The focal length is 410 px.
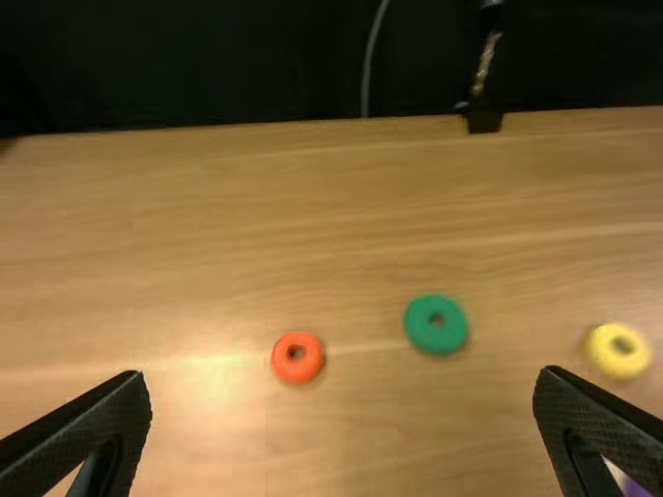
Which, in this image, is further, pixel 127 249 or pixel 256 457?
pixel 127 249

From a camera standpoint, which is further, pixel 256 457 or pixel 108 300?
pixel 108 300

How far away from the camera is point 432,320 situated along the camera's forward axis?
0.364 metres

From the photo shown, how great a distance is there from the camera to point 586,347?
1.177 ft

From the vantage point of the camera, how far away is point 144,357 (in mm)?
354

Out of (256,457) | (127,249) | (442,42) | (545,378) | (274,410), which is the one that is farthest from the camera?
(442,42)

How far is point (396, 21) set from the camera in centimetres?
57.2

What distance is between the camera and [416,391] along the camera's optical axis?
0.336 meters

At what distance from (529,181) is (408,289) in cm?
23.2

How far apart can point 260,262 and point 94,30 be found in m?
0.424

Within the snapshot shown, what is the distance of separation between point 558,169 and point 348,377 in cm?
38.8

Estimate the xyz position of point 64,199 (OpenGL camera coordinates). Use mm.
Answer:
(-323, 56, -480)

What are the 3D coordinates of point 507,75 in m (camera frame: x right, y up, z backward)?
(0.289, 0.289, -0.676)

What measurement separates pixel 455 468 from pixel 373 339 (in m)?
0.119

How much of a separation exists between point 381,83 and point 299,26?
0.495ft

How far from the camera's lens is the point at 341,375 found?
345 mm

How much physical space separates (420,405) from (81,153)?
20.56 inches

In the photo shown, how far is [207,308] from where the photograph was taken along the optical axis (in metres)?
0.386

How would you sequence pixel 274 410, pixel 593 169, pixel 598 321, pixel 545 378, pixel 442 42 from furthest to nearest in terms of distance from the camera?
1. pixel 442 42
2. pixel 593 169
3. pixel 598 321
4. pixel 274 410
5. pixel 545 378

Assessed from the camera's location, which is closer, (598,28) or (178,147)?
(178,147)

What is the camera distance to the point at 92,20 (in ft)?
1.777

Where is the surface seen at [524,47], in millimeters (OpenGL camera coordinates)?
(304, 320, -643)

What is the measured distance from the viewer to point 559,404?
0.073 m
